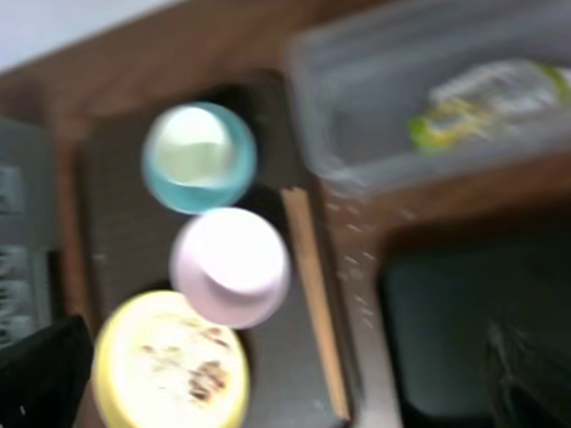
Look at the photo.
To line up with the gripper, the light blue bowl located at (185, 198) must be moved to the right in this image.
Toward the dark brown serving tray located at (132, 226), the light blue bowl located at (185, 198) needs a camera-frame move of 0.08 m left, 0.03 m down and 0.05 m forward.
